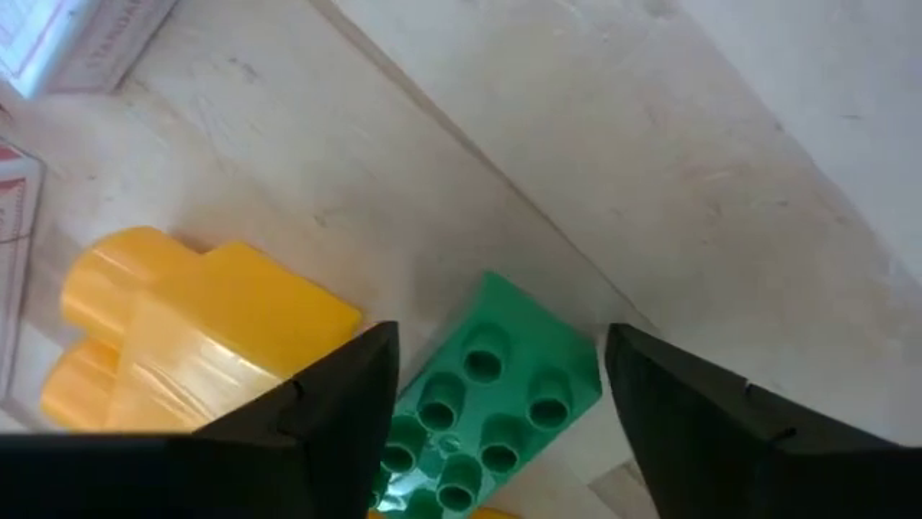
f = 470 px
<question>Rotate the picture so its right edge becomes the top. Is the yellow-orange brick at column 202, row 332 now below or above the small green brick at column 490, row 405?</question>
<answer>below</answer>
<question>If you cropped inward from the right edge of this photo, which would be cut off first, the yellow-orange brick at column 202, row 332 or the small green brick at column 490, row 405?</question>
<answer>the small green brick</answer>
